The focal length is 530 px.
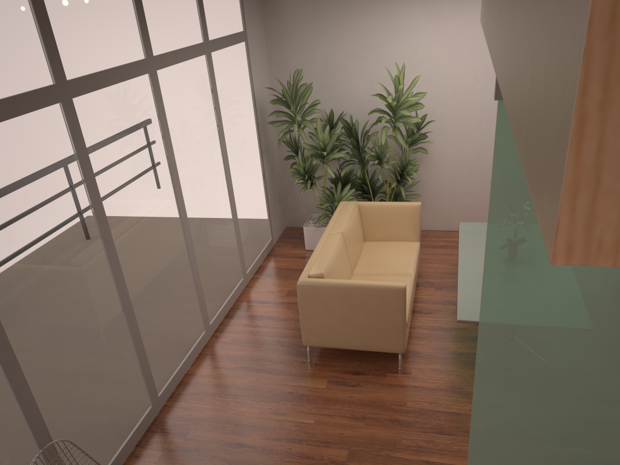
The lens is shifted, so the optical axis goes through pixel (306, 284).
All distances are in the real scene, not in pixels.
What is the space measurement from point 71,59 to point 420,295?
3720 mm

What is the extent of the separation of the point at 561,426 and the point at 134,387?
2.98m

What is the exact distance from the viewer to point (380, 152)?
18.3 ft

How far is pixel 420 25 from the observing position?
569cm

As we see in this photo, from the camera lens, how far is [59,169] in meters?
3.04

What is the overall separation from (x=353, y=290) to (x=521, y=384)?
2.44 meters

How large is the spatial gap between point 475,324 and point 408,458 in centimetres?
174

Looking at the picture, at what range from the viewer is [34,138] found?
286cm

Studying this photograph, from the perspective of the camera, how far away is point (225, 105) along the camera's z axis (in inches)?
204

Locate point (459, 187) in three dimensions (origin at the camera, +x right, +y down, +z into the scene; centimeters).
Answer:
(185, -116, 644)

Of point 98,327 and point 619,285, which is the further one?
point 98,327

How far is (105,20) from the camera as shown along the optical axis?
3.38 meters

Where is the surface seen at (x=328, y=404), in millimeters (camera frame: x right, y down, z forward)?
(173, 935, 4151)

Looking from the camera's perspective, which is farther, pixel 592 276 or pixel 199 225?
pixel 199 225

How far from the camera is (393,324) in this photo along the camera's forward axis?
4237mm

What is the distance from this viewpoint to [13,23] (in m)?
2.68

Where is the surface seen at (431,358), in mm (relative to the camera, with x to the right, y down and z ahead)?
(1064, 627, 4542)

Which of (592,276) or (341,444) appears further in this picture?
(341,444)

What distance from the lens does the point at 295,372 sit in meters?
4.53

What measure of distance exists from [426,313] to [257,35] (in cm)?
356

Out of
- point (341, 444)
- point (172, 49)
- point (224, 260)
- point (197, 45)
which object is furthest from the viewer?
point (224, 260)

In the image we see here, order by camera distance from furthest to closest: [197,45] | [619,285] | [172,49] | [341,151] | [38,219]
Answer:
[341,151]
[197,45]
[172,49]
[38,219]
[619,285]

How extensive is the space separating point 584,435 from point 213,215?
12.7 ft
